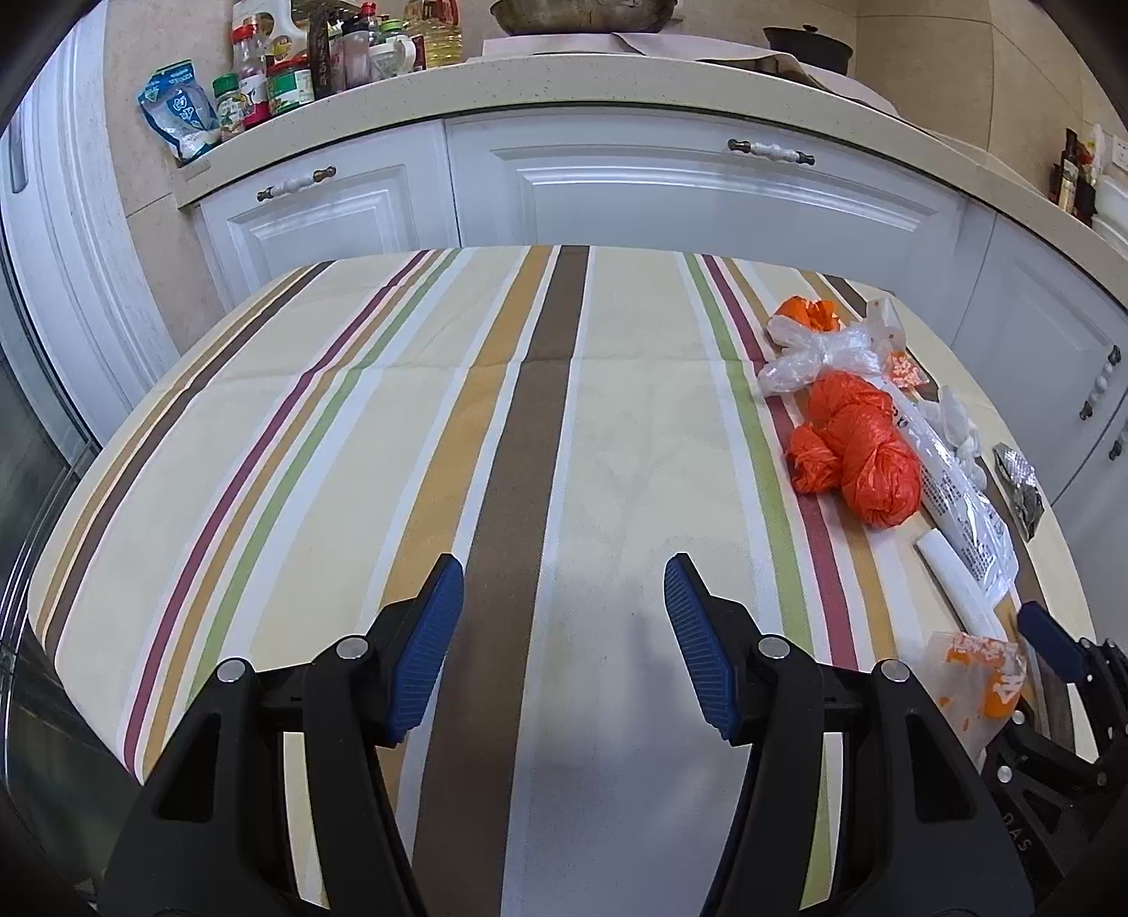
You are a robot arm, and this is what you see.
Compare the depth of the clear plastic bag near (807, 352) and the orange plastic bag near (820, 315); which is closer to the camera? The clear plastic bag.
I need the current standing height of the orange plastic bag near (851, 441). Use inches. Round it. 2 in.
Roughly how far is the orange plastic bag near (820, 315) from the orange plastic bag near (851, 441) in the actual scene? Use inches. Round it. 5 in.
